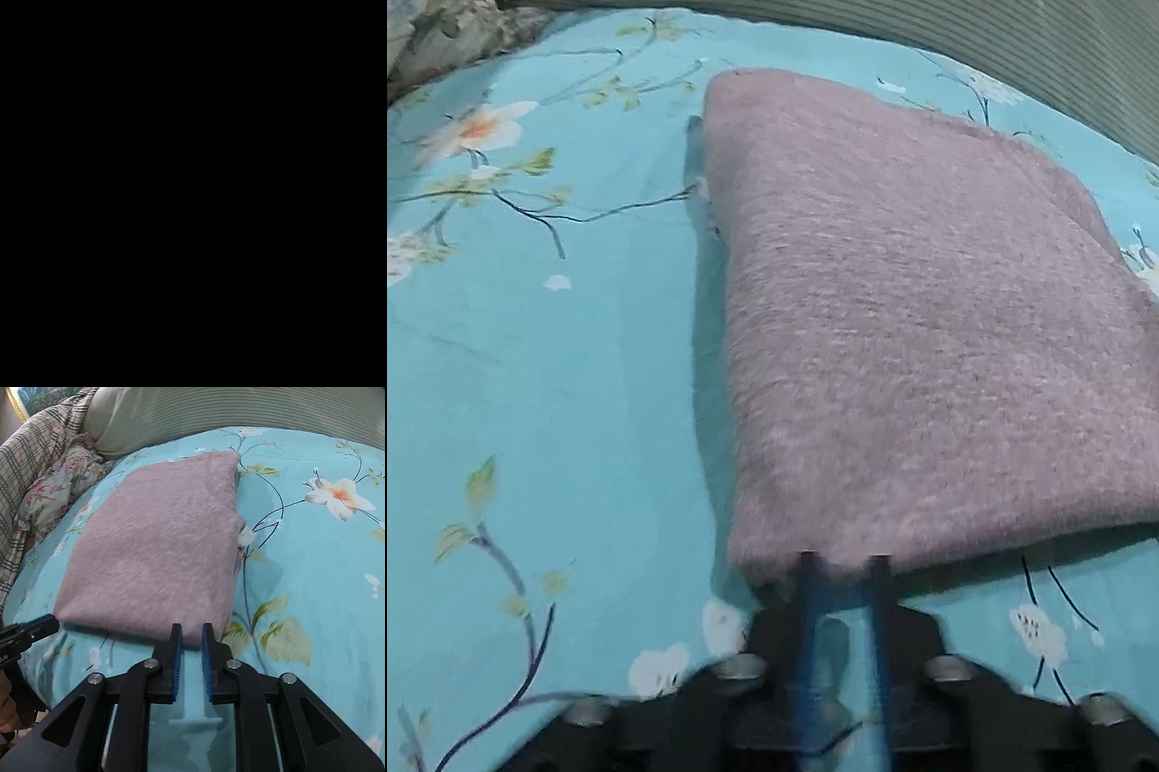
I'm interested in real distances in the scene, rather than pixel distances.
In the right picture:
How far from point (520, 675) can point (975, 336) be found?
0.18 meters

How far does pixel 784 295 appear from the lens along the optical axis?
0.512 ft

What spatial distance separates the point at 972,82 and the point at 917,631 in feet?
1.75

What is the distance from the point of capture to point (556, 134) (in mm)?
290

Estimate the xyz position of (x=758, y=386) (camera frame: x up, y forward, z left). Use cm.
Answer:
(0.0, 13.6, 0.4)

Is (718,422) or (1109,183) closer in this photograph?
(718,422)

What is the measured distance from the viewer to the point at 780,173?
194mm

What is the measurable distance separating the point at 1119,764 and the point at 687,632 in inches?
4.39

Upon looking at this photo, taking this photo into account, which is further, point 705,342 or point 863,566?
point 705,342

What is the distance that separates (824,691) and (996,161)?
303mm

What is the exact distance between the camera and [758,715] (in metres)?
0.06

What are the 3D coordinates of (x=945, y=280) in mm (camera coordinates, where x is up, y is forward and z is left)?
(41, 181, -63)

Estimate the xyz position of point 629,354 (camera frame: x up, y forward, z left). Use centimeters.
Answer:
(1.3, 19.0, 5.5)

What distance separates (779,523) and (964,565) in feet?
0.24

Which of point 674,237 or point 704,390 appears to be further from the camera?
point 674,237

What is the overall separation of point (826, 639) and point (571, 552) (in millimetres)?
78

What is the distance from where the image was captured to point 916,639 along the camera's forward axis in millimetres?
77

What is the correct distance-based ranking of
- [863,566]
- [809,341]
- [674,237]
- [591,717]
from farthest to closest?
[674,237]
[809,341]
[863,566]
[591,717]

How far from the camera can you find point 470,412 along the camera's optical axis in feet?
0.53

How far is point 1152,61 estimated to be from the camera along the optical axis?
0.39m

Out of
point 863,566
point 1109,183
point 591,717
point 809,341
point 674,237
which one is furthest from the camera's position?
point 1109,183

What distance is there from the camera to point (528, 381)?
0.571 feet

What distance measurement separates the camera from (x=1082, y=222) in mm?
250
